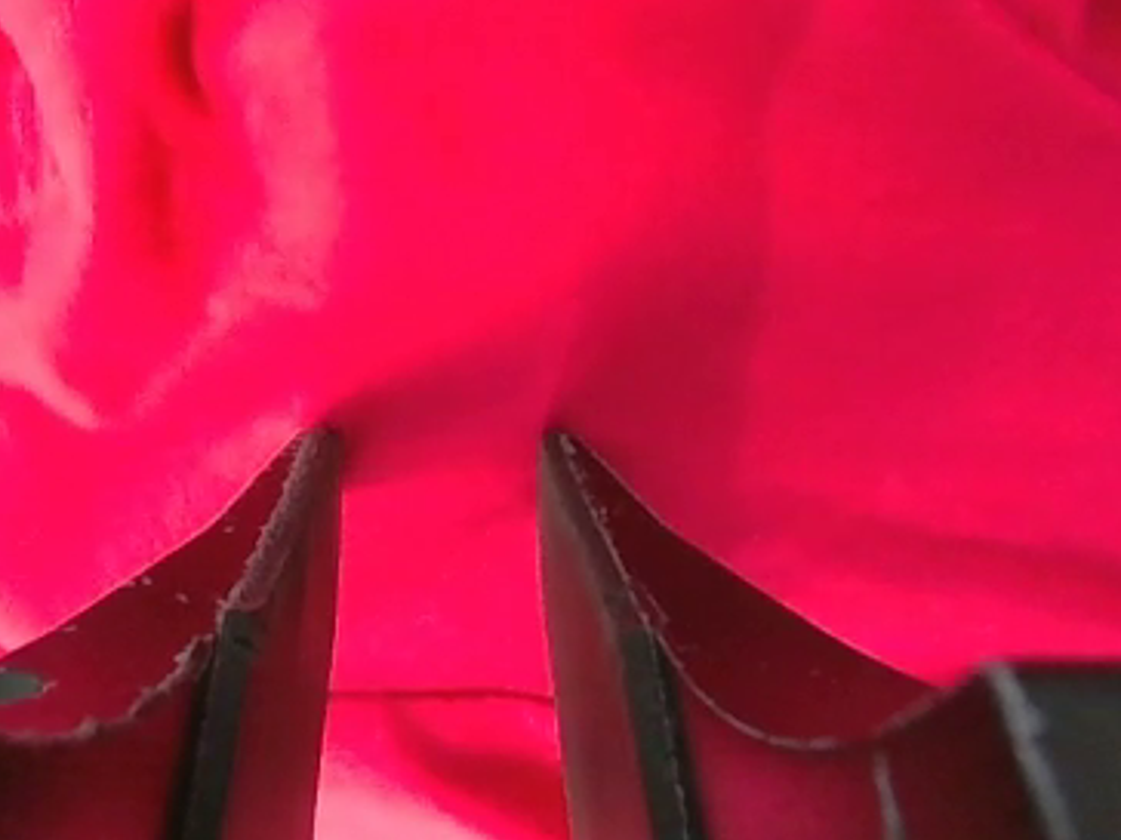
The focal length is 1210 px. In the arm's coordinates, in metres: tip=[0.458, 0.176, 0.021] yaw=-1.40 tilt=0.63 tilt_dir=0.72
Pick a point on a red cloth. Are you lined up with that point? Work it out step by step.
Red cloth: pixel (84, 23)
Where the gripper would land if lowered straight down: (435, 462)
Error right in the image ≈ -0.038 m
Error up in the image ≈ 0.053 m
Image right, in the arm's axes = (cos(yaw), sin(yaw)) = (cos(-1.40), sin(-1.40)) = (0.170, -0.985)
Image up, in the arm's axes = (-sin(yaw), cos(yaw)) = (0.985, 0.170)
Move = error right × image right + error up × image up = -0.038 × (0.170, -0.985) + 0.053 × (0.985, 0.170) = (0.046, 0.046) m
Goal = tip + move = (0.458, 0.176) + (0.046, 0.046) = (0.504, 0.222) m
Length of the move = √(0.046² + 0.046²) = 0.065 m
Lined up (within 0.02 m)? 0.065 ≥ 0.02, so no
